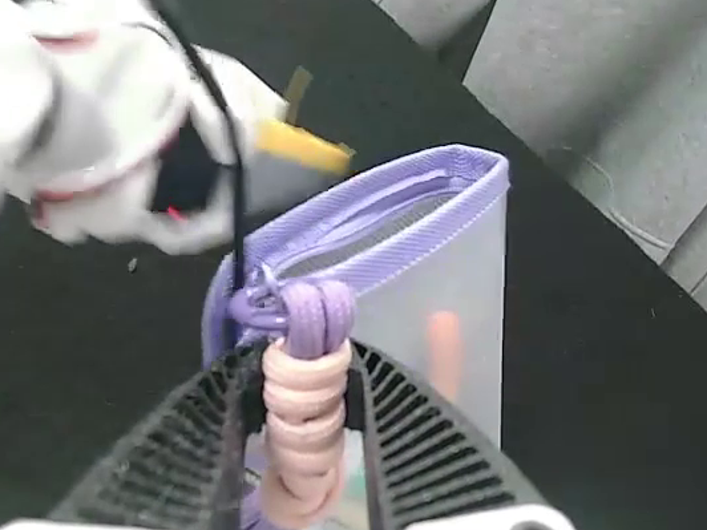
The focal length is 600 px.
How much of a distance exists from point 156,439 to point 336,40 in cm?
45.5

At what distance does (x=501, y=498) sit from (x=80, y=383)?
0.910 feet

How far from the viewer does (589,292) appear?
41.1 cm

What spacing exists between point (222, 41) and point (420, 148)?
17.7 centimetres

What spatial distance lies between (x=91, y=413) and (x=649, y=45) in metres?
0.542

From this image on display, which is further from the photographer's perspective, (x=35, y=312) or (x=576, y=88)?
(x=576, y=88)

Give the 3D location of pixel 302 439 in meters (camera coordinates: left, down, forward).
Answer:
(0.010, 0.034, 0.117)

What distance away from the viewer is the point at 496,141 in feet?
1.543

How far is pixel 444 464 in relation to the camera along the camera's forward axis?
9.5cm

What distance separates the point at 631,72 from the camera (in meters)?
0.569

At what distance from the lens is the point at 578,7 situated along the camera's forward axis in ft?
1.808

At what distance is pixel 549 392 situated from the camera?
366 mm

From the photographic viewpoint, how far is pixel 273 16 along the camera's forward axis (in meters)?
0.497

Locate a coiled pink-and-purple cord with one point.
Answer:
(303, 403)

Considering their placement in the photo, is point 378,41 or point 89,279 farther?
point 378,41

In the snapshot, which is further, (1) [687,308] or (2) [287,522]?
(1) [687,308]

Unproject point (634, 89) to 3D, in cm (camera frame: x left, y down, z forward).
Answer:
(-26.7, -16.7, 57.5)

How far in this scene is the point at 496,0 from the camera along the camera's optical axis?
0.646 m
